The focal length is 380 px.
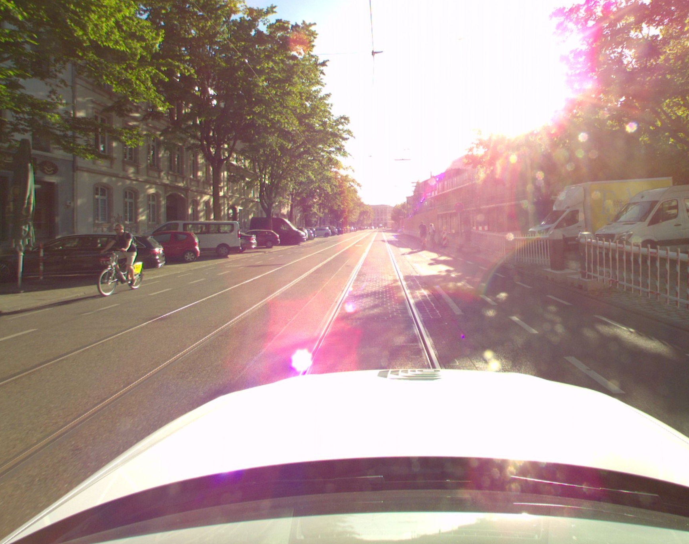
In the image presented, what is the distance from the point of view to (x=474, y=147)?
24.2 m

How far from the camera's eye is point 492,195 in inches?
1469

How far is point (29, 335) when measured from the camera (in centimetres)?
674

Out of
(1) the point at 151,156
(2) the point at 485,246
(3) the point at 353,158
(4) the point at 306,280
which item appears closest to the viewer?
(4) the point at 306,280

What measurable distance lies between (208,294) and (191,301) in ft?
3.16

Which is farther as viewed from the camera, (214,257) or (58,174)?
(214,257)

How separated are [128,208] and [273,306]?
68.1ft

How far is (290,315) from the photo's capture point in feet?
23.0

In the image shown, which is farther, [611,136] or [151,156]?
[151,156]

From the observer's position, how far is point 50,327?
7225 mm

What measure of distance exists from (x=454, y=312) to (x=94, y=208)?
21.3 m

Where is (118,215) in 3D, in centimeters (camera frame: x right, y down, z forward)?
(-1226, -325, 2336)

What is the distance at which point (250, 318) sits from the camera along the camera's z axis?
22.9ft

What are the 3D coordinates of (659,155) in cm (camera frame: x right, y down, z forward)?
(2004, -718, 2104)

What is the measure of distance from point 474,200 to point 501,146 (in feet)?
79.2

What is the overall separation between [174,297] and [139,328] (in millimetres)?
2682

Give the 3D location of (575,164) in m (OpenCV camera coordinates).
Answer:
(14.24, -6.43, 21.19)

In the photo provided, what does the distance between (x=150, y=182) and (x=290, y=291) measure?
2030 cm

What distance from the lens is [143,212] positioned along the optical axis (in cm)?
2547

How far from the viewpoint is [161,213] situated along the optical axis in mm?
27378

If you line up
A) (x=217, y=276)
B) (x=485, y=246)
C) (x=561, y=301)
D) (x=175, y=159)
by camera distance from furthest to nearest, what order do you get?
(x=175, y=159) > (x=485, y=246) > (x=217, y=276) > (x=561, y=301)

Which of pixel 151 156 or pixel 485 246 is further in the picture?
pixel 151 156

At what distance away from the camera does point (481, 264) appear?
1463 cm
